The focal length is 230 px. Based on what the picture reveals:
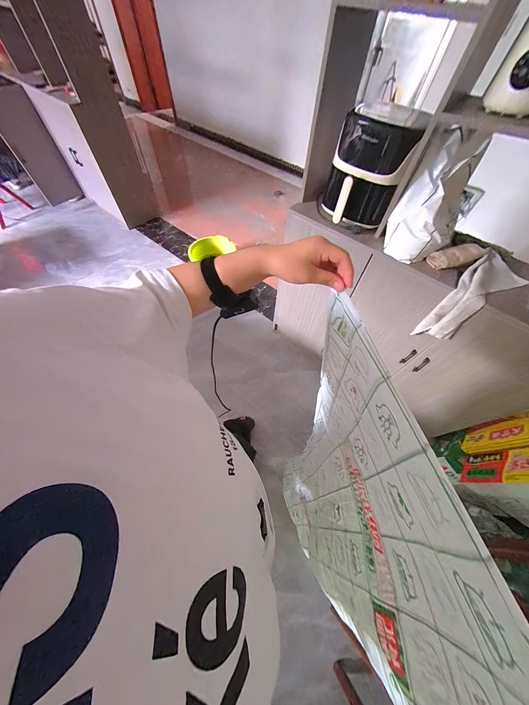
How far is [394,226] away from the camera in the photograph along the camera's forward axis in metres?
0.81

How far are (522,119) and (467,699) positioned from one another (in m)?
1.09

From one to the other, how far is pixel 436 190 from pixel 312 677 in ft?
5.96

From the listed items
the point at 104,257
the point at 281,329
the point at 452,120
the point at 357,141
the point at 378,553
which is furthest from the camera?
the point at 104,257

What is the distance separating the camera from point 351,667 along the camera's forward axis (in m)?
0.91

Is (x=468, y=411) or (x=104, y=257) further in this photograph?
(x=104, y=257)

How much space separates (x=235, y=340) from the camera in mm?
1605

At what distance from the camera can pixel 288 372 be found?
152.4 centimetres

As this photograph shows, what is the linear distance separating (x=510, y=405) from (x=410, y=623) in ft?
3.23

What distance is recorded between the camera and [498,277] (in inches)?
30.40

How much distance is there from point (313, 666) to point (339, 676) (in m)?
0.10

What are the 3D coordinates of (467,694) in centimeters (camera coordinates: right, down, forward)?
(18.5, 31.1, 20.9)

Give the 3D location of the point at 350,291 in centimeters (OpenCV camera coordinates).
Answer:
(37.6, -26.8, 100.7)

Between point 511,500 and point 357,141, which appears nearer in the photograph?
point 357,141

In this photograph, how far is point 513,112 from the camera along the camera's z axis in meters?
0.56

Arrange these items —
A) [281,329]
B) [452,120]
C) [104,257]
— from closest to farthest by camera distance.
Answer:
[452,120] → [281,329] → [104,257]

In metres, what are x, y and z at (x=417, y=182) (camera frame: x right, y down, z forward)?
(0.486, -0.540, 0.731)

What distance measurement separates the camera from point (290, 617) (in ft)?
3.24

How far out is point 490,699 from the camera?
0.19m

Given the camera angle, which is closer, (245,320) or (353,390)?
(353,390)

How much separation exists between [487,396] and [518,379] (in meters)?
0.15

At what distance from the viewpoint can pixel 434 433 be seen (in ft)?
4.11

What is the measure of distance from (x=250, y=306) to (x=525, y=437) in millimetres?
1194
